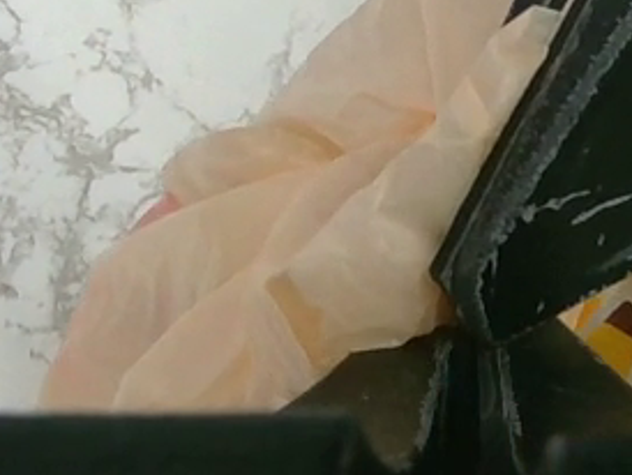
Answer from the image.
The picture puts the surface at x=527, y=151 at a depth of 8.4 centimeters.
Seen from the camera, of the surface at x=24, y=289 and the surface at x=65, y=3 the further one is the surface at x=65, y=3.
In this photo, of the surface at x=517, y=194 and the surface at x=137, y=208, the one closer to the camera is the surface at x=517, y=194.
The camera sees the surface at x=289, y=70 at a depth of 42.3 centimeters.
